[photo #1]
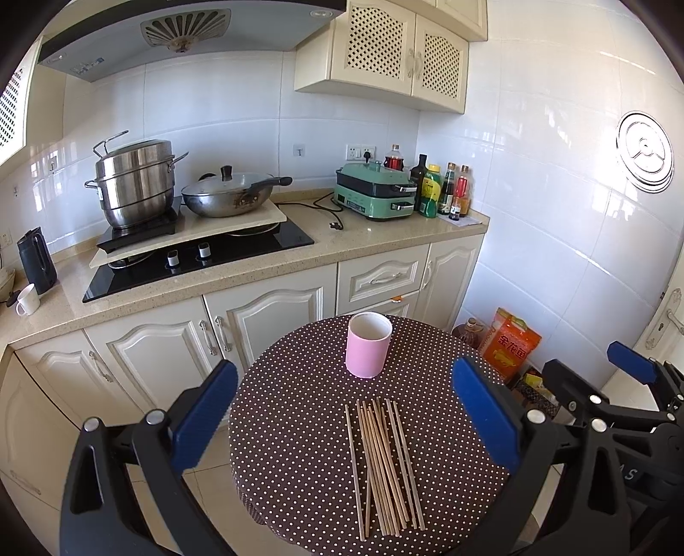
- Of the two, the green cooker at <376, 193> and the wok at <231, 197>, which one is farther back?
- The green cooker
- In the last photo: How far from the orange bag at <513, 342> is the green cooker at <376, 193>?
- 93.1 cm
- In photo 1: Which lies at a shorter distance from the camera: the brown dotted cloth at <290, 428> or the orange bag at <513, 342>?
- The brown dotted cloth
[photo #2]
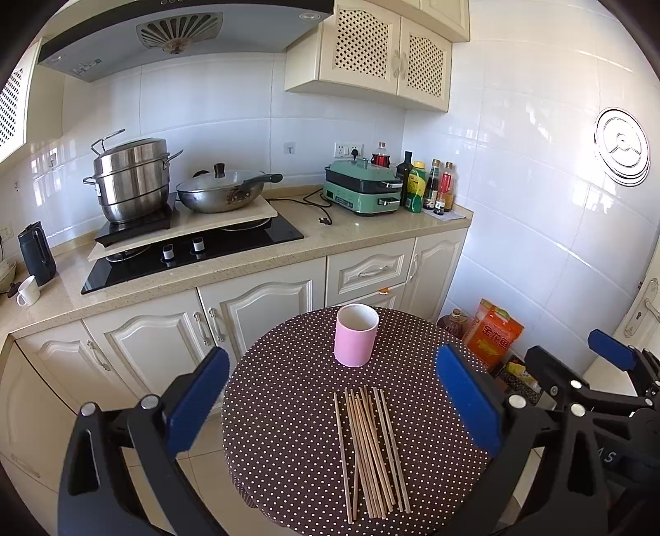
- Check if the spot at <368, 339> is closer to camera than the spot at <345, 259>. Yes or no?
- Yes
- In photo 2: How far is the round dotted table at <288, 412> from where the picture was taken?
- 40.2 cm
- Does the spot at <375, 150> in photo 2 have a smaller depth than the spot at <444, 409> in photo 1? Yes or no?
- No
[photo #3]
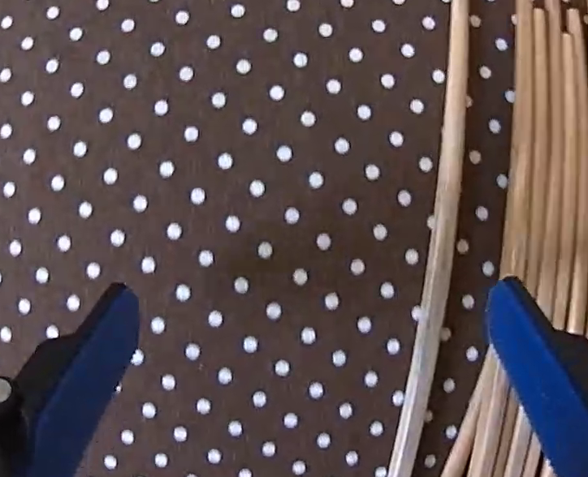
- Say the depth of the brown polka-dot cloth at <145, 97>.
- 13.0 cm
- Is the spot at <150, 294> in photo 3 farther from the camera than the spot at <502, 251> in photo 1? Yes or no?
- No
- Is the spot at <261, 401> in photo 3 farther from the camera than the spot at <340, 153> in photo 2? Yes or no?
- No
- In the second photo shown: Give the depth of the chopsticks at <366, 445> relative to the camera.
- 34.6 cm
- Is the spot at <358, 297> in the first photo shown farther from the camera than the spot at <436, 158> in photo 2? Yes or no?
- No
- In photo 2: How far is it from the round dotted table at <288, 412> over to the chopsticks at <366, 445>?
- 15.0 cm
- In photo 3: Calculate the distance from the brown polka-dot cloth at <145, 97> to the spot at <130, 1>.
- 3.0 cm
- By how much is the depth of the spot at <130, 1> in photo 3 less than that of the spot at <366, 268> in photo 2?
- 78.5 cm
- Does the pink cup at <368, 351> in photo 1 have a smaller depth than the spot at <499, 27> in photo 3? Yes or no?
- No
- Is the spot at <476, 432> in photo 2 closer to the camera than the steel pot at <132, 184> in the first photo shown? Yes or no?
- Yes
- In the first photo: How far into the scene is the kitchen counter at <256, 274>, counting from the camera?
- 65.6 cm
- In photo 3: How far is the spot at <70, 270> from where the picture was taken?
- 13.1 cm
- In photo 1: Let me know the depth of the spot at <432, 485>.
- 31.0 cm
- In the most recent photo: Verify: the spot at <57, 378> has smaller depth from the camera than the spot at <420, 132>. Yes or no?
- Yes
